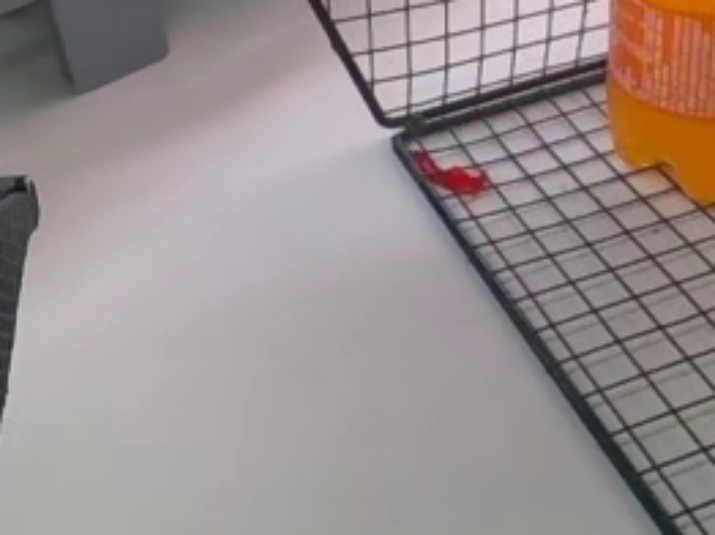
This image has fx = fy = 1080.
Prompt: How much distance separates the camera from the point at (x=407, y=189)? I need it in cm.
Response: 34.3 cm

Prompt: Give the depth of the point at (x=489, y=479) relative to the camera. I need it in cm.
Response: 25.9 cm

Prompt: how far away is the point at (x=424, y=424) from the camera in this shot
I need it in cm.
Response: 27.2 cm

